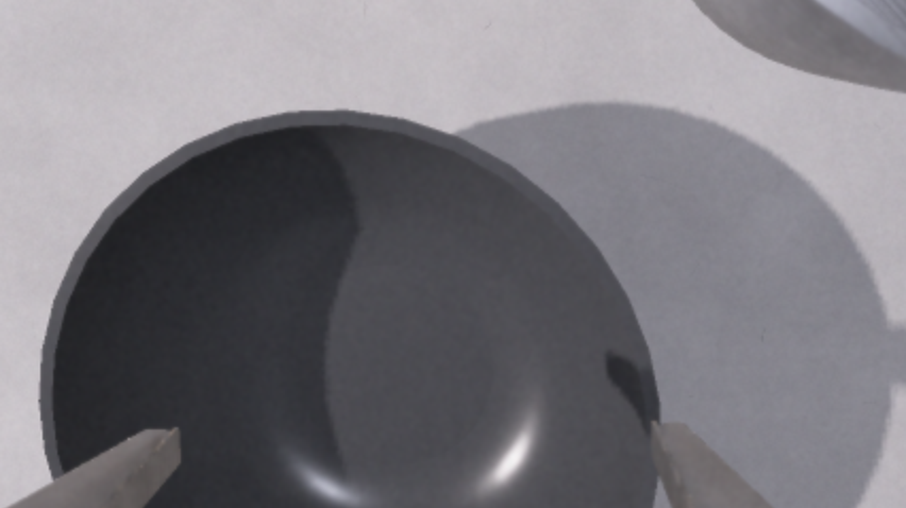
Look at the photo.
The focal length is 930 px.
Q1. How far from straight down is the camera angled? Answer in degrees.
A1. 16

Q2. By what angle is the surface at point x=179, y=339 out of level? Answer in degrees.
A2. 46

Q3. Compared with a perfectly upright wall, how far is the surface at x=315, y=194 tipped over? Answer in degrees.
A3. 44

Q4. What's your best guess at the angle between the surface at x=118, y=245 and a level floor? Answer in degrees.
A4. 77

